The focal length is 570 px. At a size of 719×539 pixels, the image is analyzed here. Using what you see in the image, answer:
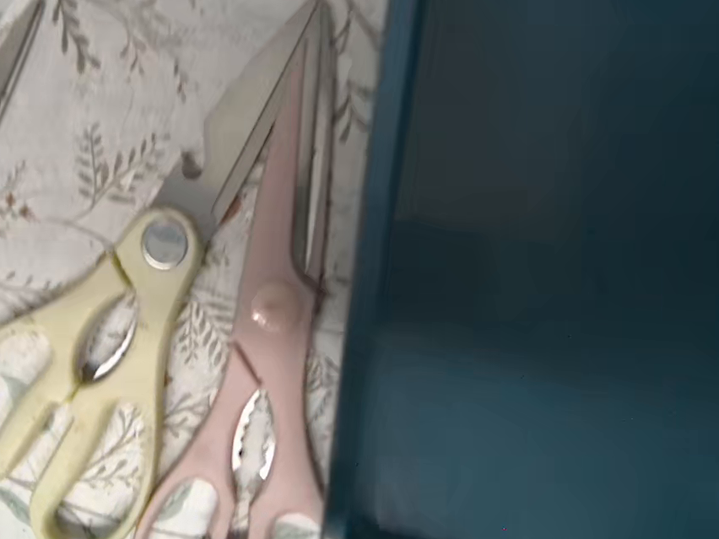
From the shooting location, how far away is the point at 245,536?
0.655 ft

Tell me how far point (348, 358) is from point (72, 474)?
0.13 meters

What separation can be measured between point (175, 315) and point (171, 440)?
0.143 feet

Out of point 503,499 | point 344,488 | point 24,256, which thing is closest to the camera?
point 344,488

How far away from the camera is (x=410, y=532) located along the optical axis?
0.674 feet

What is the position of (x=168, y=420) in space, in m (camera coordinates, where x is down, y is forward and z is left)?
(0.051, 0.194, 0.069)

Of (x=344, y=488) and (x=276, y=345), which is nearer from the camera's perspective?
(x=344, y=488)

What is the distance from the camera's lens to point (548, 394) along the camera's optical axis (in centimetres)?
20.7

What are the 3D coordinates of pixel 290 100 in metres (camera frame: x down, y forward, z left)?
(-0.052, 0.192, 0.024)

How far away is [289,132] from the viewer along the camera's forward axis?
19.3cm

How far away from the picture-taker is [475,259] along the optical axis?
0.654 feet

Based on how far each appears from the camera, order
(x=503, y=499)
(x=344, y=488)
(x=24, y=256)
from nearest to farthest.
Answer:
(x=344, y=488) < (x=24, y=256) < (x=503, y=499)

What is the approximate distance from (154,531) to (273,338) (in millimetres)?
83

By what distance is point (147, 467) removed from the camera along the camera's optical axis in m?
0.19

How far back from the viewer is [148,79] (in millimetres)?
185

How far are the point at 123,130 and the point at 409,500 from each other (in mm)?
155

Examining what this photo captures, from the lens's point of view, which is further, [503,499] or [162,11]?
[503,499]

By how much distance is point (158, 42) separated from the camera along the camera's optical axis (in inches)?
7.29

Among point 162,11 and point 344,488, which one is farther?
point 162,11

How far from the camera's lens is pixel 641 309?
0.21 m

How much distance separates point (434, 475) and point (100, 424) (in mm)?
119

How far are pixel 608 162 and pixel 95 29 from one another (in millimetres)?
169

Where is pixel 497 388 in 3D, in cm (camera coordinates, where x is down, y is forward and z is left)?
(3.7, 20.5, -4.2)
